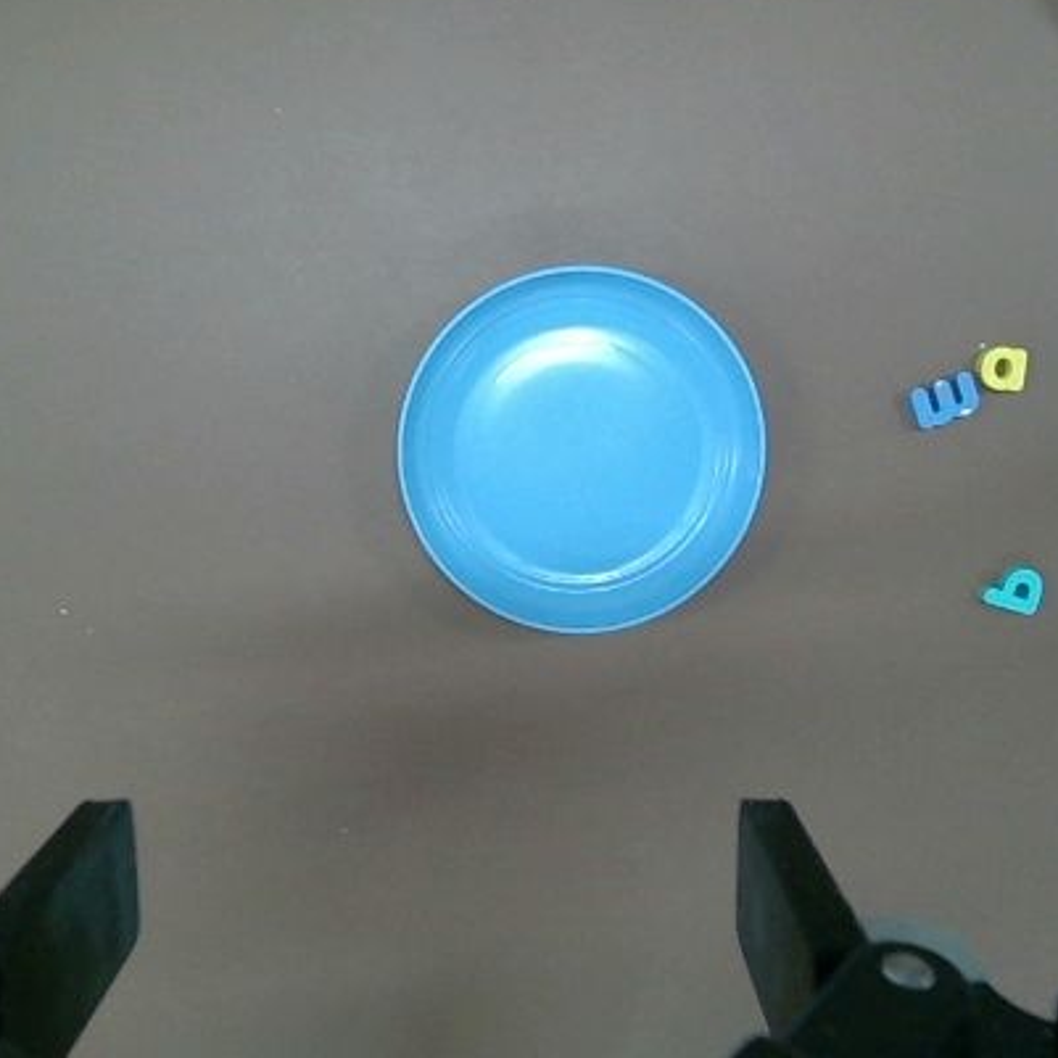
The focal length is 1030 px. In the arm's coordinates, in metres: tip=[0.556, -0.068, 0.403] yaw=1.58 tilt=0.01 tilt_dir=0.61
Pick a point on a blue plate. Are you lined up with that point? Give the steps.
Blue plate: pixel (581, 439)
Going straight down, the gripper lands at: (481, 477)
Error right in the picture: about 0.056 m
Error up in the picture: about 0.019 m
Picture right, in the arm's axes = (cos(yaw), sin(yaw)) = (cos(1.58), sin(1.58)) = (-0.009, 1.000)
Picture up, in the arm's axes = (-sin(yaw), cos(yaw)) = (-1.000, -0.009)
Move = error right * picture right + error up * picture up = 0.056 * (-0.009, 1.000) + 0.019 * (-1.000, -0.009) = (-0.020, 0.056) m
New position = tip + move = (0.556, -0.068) + (-0.020, 0.056) = (0.536, -0.012) m
Distance to move = sqrt((-0.020)^2 + 0.056^2) = 0.059 m
Lined up (within 0.02 m)? 0.059 >= 0.02, so no
